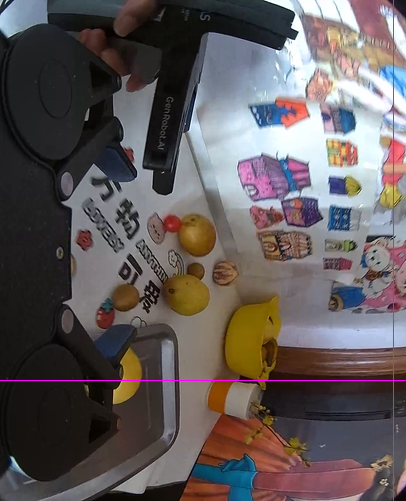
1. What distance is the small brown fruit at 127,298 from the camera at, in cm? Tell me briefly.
21.9 cm, roughly.
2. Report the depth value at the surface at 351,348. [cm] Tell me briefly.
Depth: 46.5 cm.
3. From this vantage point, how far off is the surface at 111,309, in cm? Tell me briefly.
22.5 cm from the camera.
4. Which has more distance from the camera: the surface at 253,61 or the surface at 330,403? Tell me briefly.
The surface at 330,403 sits farther back.
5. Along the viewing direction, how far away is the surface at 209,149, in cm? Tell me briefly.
Estimated at 32.4 cm.
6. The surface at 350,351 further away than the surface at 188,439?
yes
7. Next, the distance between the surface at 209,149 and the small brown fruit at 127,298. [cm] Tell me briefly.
~24.2 cm
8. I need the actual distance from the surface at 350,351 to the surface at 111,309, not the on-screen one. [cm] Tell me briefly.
It comes to 58.4 cm.
